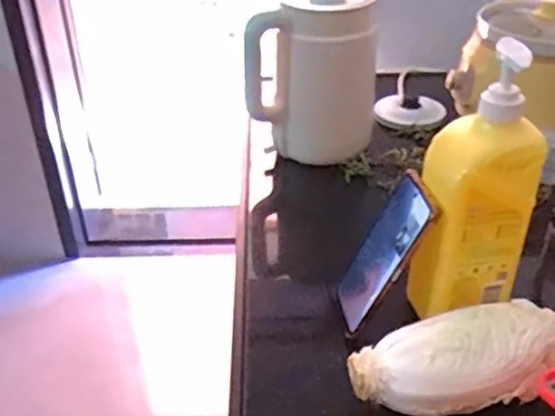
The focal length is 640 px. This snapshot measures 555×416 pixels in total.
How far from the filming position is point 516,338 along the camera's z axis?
1.716 feet

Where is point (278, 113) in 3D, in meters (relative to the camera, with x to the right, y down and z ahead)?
(0.002, -0.131, 0.894)

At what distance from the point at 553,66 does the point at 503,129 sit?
40.1 cm

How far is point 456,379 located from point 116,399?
4.326ft

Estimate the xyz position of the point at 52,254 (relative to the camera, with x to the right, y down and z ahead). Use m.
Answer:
(-0.798, 0.164, 2.261)

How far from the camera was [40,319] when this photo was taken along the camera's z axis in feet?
6.146

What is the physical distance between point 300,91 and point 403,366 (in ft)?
1.501

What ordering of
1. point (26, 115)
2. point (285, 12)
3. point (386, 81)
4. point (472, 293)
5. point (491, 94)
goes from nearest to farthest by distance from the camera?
point (491, 94) < point (472, 293) < point (285, 12) < point (386, 81) < point (26, 115)

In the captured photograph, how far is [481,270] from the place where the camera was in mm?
594

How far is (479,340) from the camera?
1.714 ft

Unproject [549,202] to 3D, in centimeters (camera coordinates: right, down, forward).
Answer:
(34.9, -0.7, 82.3)

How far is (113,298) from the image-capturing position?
6.559 ft

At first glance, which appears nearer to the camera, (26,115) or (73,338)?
(73,338)

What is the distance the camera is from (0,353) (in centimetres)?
177.6

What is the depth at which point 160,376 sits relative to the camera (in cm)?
213.3

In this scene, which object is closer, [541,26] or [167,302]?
[541,26]

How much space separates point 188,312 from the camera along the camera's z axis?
2128 millimetres

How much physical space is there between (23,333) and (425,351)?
5.188 ft

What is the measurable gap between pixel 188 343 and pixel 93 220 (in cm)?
52.1

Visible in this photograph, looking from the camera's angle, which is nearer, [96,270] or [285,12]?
[285,12]

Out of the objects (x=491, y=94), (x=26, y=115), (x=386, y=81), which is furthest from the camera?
(x=26, y=115)

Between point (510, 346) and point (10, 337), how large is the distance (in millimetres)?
1626

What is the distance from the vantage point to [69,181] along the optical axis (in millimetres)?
2116
